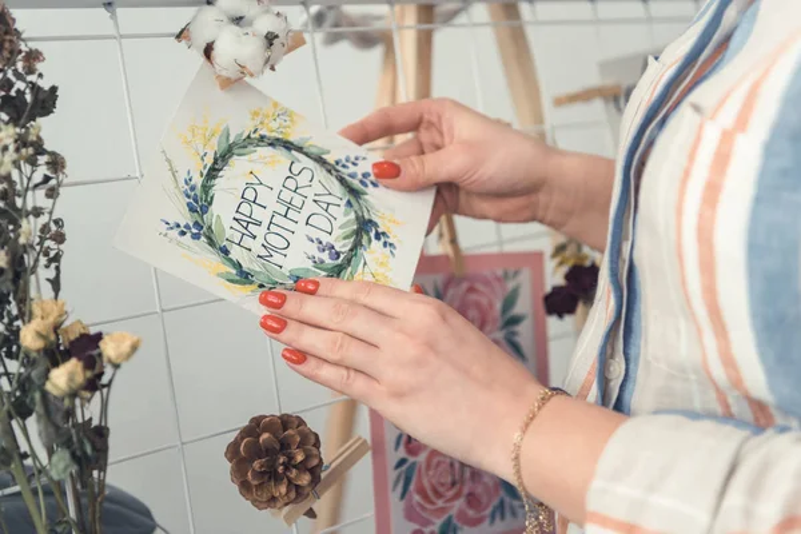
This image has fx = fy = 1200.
Q: what depth is the greeting card near column 267, row 202 at
I need it in cm. Return JSON.
A: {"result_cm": 72.3}
Q: Given point column 298, row 62 and the pine cone, return the one farther from the camera. Return JSON.
A: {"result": "point column 298, row 62"}
Q: What distance is there between point column 298, row 62 and the greeting card near column 267, row 202? I need it in cm. Return JSON.
A: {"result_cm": 22.7}
Q: Is point column 584, row 445 farther from the camera than point column 302, row 224, or is it the other way around? Return JSON.
A: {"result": "point column 302, row 224"}
Q: Tell me the distance from the viewpoint to point column 461, row 446. I need it in cm. Return JSON.
A: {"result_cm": 65.1}
Q: What's the distance between the pine cone near column 275, row 461 and point column 584, row 445? I need it in cm. Return JSON.
A: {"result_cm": 19.1}
